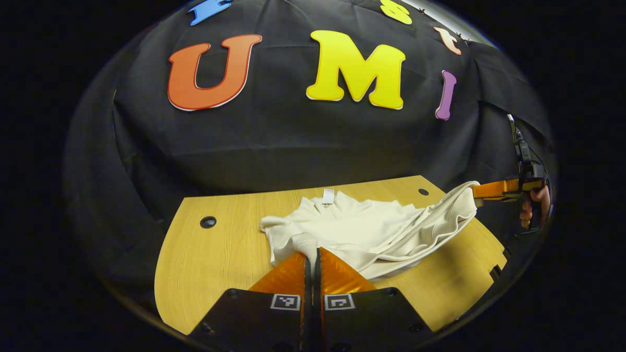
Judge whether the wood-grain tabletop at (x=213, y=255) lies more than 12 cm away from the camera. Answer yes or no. Yes
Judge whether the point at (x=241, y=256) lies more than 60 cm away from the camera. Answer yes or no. No
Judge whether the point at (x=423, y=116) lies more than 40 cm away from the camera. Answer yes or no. Yes
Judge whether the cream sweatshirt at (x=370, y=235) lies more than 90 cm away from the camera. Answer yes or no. No
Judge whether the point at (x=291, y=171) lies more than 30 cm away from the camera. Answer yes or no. Yes
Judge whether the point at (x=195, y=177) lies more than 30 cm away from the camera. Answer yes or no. Yes
